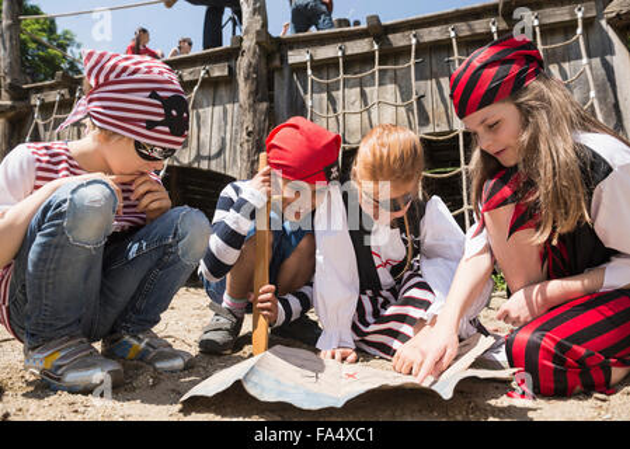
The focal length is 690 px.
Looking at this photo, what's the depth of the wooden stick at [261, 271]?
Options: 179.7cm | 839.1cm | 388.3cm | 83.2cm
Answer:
179.7cm
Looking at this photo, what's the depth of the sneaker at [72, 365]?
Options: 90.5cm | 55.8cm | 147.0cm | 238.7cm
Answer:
147.0cm
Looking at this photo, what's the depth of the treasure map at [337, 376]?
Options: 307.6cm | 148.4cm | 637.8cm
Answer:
148.4cm
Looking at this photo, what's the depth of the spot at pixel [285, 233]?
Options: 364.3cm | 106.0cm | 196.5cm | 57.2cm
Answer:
196.5cm
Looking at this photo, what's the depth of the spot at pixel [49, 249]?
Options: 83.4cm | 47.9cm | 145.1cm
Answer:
145.1cm
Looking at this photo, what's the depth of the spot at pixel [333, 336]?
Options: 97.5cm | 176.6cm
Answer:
176.6cm
